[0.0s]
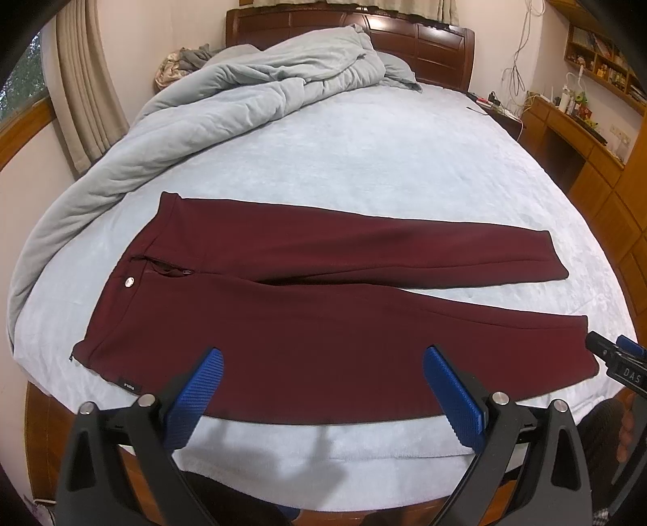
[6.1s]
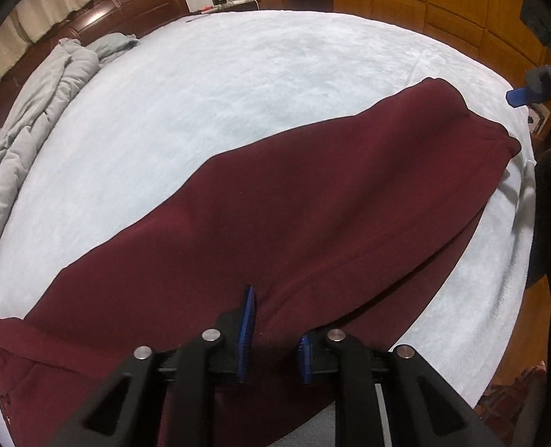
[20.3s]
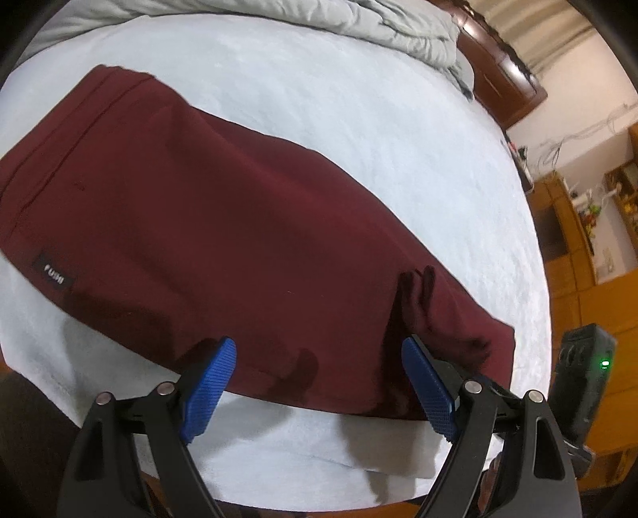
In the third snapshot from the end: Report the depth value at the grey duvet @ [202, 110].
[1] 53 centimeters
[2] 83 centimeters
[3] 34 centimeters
1

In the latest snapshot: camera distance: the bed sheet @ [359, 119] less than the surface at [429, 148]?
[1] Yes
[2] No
1

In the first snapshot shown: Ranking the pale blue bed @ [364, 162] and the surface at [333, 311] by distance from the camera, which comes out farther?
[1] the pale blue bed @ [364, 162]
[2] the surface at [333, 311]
1

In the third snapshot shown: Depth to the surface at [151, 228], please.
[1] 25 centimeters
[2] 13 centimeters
2

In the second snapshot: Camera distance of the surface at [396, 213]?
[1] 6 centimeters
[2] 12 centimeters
2

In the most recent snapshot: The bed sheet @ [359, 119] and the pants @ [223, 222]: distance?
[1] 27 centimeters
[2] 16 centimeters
1

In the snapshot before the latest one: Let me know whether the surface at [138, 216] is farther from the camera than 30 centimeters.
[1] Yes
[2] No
2

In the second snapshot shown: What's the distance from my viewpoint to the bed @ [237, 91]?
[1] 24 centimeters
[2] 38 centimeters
1

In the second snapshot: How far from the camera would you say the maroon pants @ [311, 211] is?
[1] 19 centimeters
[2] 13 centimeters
2

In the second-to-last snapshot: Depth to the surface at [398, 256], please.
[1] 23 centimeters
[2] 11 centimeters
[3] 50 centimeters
2

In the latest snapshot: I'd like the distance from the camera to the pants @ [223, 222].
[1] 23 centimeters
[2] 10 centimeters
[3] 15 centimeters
3

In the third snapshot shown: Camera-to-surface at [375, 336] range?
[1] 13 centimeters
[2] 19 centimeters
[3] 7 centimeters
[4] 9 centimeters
2

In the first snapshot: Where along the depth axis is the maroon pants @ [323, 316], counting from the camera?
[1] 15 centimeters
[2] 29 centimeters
2

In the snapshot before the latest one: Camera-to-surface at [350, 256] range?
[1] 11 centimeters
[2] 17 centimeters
1

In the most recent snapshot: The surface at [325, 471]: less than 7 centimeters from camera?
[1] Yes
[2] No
2

